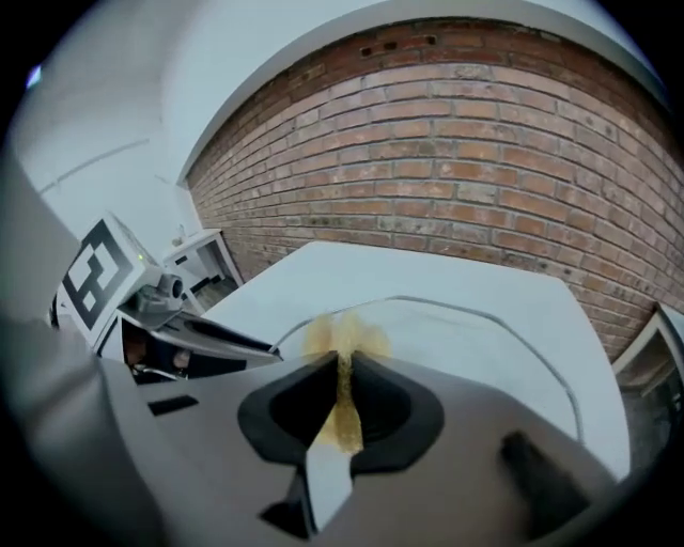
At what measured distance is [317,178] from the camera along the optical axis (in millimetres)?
584

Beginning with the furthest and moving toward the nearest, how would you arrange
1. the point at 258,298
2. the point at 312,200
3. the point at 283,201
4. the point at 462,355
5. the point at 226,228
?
the point at 226,228, the point at 283,201, the point at 312,200, the point at 258,298, the point at 462,355

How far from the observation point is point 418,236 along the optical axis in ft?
1.68

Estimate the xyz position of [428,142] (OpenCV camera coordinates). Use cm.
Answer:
(22.9, -36.5, 35.0)

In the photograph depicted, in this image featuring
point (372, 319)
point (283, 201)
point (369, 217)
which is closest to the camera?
point (372, 319)

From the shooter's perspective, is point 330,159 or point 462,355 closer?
point 462,355

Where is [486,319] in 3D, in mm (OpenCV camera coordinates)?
(233, 78, 212)

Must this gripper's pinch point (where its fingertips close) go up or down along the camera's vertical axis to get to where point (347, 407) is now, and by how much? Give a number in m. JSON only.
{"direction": "down", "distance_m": 0.047}

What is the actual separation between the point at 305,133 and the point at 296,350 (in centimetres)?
71.7

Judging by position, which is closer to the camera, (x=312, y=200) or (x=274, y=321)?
(x=274, y=321)

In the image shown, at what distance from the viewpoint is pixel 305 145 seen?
1.733 ft

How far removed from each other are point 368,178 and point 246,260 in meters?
1.31

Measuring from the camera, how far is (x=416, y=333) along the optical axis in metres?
0.22

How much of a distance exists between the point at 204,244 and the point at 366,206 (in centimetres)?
158.6

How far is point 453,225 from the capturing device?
0.43 metres

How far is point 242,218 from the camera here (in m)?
1.03

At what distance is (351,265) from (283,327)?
225mm

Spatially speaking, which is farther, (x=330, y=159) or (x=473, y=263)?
(x=330, y=159)

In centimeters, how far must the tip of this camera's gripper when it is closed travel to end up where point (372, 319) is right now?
16.1

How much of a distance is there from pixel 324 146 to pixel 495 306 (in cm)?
68.4

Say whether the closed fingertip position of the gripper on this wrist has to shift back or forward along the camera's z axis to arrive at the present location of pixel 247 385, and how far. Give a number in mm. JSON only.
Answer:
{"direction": "back", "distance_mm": 51}

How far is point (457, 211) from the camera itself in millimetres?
406

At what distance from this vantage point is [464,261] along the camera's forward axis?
14.42 inches

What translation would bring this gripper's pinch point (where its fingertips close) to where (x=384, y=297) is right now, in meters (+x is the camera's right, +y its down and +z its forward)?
(0.079, -0.006, 0.194)

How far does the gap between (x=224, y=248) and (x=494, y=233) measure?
1984 millimetres

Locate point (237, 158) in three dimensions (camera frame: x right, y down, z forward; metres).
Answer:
(-0.650, -0.686, 0.741)

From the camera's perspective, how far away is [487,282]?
28.6 centimetres
